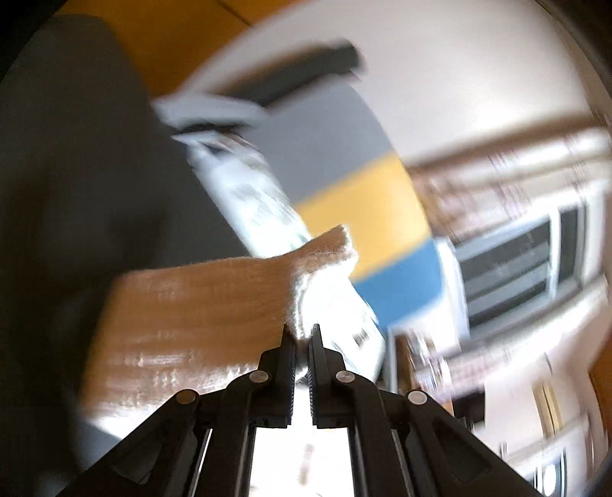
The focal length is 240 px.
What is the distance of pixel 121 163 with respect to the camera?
181mm

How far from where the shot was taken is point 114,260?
6.20 inches

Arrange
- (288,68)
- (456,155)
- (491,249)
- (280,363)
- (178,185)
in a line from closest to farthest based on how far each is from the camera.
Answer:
(280,363) → (178,185) → (288,68) → (456,155) → (491,249)

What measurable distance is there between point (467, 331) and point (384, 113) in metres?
1.540

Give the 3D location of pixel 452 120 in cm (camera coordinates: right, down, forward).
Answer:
(66.7, -64.5, 71.6)

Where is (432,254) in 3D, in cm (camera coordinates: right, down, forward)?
(54.7, -5.8, 86.3)

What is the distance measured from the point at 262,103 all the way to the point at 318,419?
2.767ft

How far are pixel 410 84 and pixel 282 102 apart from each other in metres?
0.574

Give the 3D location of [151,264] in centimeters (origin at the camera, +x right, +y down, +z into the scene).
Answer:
(-14.0, -0.4, 19.3)

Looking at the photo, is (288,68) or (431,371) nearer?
(288,68)

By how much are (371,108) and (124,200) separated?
0.963m

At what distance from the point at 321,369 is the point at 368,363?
0.836 meters

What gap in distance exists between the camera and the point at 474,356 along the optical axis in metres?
1.336

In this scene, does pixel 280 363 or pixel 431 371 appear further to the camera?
pixel 431 371

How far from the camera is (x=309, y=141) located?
2.226 feet

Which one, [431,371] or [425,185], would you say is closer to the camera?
[425,185]

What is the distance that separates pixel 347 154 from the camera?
69.5cm

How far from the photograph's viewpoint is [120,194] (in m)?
0.176

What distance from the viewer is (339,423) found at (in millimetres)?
67

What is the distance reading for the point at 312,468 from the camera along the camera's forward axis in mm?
216

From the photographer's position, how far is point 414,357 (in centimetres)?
131.1

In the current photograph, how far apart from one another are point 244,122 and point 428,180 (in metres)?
0.759

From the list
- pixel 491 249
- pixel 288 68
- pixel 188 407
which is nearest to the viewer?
pixel 188 407
